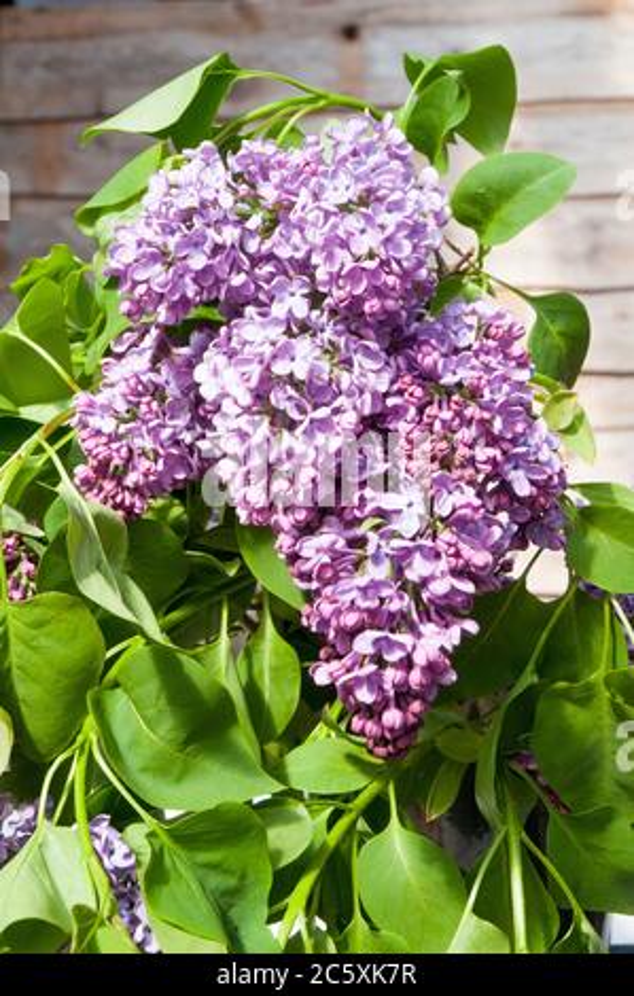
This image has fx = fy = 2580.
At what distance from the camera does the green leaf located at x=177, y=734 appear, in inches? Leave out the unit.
35.7
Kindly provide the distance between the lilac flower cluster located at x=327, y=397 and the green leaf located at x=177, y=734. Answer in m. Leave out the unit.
0.130
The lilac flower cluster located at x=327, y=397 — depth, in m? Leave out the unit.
0.886
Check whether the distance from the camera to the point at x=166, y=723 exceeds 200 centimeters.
No
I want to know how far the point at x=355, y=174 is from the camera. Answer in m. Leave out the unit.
0.908
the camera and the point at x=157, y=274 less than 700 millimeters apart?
No
